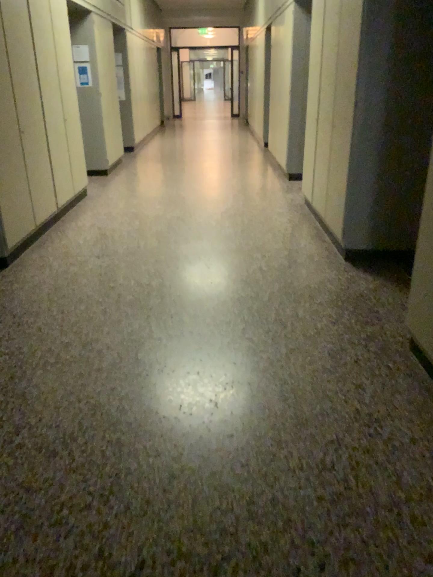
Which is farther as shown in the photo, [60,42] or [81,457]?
[60,42]

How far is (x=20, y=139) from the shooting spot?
390cm

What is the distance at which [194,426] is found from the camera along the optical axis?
205 centimetres

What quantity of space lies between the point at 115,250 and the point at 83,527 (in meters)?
2.79

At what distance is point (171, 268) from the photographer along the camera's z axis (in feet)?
12.2

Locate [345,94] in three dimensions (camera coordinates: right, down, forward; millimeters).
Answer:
(952, -1379, 3555)

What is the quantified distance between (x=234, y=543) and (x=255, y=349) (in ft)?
3.94

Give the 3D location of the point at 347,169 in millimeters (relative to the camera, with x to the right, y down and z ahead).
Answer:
(964, -828, 3539)

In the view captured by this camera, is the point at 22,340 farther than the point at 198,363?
Yes

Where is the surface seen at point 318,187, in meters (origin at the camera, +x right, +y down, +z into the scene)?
(0.95, -0.88, 4.47)

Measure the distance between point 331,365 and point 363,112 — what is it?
189 centimetres

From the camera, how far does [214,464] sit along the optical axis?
1.84 m

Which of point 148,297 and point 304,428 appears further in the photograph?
point 148,297

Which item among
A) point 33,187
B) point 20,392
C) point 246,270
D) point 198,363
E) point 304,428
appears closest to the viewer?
point 304,428

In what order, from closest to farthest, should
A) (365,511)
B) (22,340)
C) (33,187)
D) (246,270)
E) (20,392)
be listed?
(365,511)
(20,392)
(22,340)
(246,270)
(33,187)

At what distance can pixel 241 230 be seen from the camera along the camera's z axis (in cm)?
461

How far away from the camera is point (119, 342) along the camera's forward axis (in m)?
2.70

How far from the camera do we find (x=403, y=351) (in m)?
2.57

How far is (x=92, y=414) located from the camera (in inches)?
84.0

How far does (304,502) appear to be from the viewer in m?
1.67

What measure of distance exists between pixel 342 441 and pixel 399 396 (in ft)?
1.42

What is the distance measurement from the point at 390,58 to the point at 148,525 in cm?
315

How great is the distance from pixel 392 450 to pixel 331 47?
3246 millimetres
